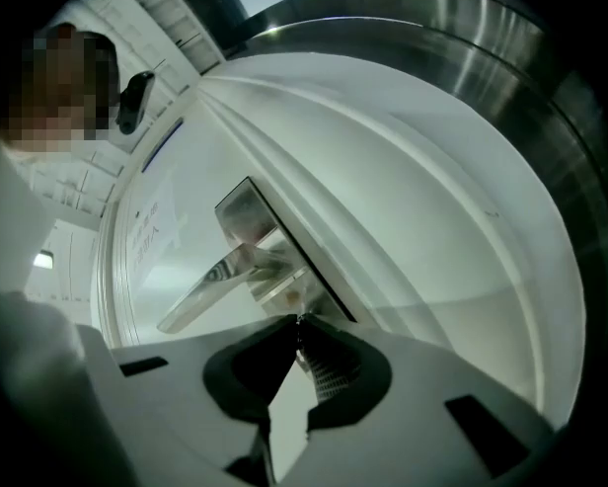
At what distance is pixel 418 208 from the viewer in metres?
0.085

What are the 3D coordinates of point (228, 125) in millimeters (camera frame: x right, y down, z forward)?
(-129, -203, 201)

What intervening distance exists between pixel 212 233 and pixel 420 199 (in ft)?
0.774

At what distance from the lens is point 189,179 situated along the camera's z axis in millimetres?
249

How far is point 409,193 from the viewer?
88mm

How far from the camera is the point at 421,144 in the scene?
0.082 metres

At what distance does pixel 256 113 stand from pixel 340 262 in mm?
230

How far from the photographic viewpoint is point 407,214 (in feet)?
0.290

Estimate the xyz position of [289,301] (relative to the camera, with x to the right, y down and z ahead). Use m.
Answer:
(-0.014, 0.056, 0.136)

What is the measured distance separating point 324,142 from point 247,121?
0.483ft

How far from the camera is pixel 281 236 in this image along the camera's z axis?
0.150m

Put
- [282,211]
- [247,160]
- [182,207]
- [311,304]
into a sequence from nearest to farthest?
[311,304] → [282,211] → [247,160] → [182,207]

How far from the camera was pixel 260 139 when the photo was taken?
0.159 m

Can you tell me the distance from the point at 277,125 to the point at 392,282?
7.64 inches

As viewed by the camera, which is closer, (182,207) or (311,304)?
(311,304)

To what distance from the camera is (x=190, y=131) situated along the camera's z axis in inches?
12.80

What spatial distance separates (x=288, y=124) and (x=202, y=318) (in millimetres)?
268

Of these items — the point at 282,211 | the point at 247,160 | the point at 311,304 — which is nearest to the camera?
the point at 311,304

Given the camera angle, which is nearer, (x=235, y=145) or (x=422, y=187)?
(x=422, y=187)

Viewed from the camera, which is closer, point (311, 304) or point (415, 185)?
point (415, 185)

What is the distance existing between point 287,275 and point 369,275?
0.235ft

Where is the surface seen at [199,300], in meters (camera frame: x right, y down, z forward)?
(-0.080, 0.044, 0.097)

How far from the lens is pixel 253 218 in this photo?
167 mm
